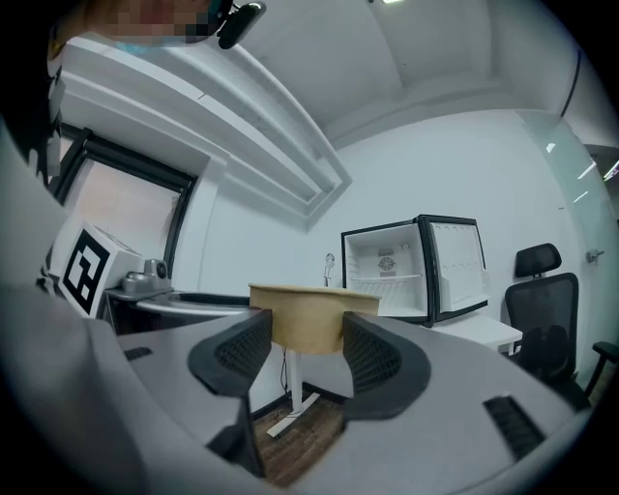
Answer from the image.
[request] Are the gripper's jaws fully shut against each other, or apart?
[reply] Apart, partly open
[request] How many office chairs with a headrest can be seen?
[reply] There is one office chair with a headrest.
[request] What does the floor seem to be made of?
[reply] Wood or wood-look planks
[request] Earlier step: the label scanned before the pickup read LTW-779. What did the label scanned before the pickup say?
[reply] LTW-779
[request] Tell me the distance between the open mini fridge near (411, 266) and pixel (325, 154). Use a full sentence.
[reply] A string stretched from the open mini fridge near (411, 266) to pixel (325, 154) would measure 97.0 centimetres.
